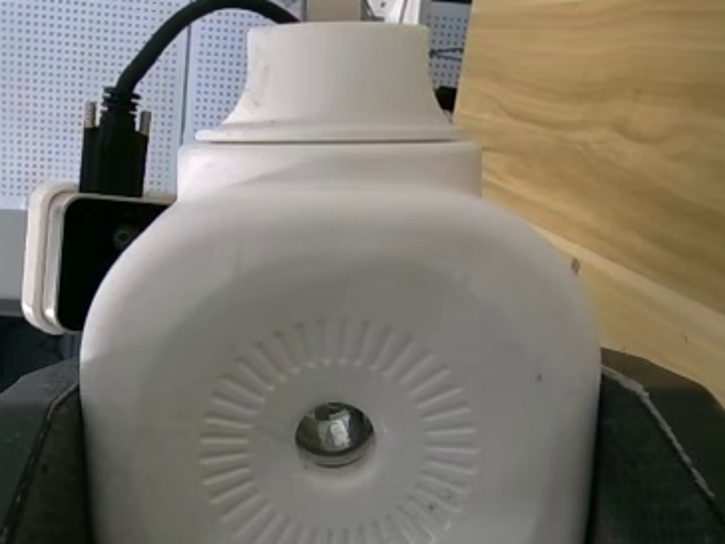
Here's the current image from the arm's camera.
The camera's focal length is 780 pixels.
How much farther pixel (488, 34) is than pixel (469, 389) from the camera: 0.534 metres.
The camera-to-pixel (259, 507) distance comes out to 0.084 metres.
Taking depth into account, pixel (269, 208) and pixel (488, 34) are 0.575 metres apart.
